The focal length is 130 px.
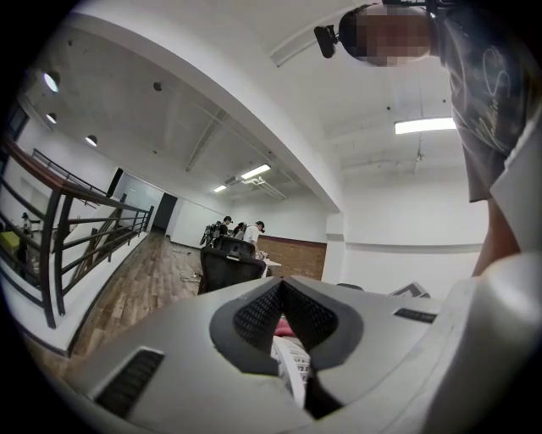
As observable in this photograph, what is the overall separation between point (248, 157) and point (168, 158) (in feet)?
12.058

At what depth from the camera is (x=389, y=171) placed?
229.2 centimetres

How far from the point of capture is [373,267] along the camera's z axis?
2095mm

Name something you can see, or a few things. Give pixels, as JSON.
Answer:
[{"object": "fan", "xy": [290, 369]}]

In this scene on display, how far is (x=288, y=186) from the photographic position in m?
4.257

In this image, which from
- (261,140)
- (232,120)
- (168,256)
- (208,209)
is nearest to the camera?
(261,140)

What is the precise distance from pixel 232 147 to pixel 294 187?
222.9 centimetres

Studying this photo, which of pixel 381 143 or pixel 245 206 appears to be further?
pixel 245 206

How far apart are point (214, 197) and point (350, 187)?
5.298 m

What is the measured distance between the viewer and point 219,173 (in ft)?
15.176

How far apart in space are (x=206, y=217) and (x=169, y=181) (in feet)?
6.894

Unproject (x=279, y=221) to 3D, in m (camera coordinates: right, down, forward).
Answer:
(-0.071, 0.337, 4.048)

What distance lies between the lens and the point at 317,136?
1.915 m

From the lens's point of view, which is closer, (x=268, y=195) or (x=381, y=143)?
(x=381, y=143)

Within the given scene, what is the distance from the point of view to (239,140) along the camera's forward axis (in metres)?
2.837

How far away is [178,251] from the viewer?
346.4cm

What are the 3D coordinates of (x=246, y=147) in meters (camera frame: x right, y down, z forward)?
(-0.927, -1.662, 3.072)

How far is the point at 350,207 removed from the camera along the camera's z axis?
2.717 metres
